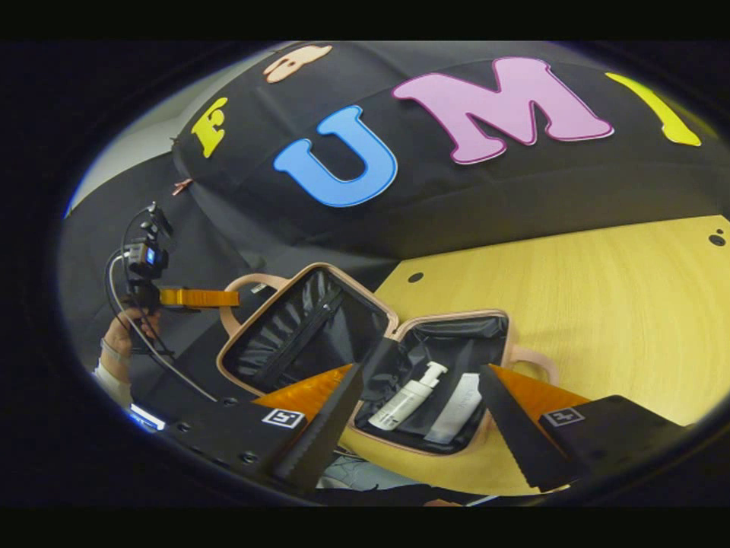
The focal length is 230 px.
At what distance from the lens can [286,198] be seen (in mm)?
632

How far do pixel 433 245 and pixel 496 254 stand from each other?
194mm

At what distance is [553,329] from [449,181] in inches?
17.09

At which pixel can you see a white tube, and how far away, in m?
(458, 407), 0.254 m

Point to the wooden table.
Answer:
[610,304]

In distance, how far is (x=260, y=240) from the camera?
708 millimetres

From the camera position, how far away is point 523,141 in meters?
0.306

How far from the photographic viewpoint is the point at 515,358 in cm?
25.7

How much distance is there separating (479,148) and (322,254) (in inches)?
23.42

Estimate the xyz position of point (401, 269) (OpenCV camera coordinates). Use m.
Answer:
(0.120, -0.019, 0.767)

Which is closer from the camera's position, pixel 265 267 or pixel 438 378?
pixel 438 378

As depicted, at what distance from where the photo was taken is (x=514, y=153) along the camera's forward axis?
34.5cm

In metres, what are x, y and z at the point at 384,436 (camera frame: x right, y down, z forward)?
(0.012, 0.275, 0.262)

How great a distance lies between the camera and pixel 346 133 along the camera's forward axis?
46.3 cm

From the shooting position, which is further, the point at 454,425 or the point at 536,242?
the point at 536,242

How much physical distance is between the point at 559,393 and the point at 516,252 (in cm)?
54.7

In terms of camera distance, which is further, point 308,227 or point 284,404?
point 308,227

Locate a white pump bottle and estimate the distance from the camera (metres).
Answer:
(409, 396), 0.309 metres

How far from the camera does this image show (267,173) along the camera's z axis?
0.578 metres

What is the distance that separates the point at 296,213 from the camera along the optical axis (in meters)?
0.670
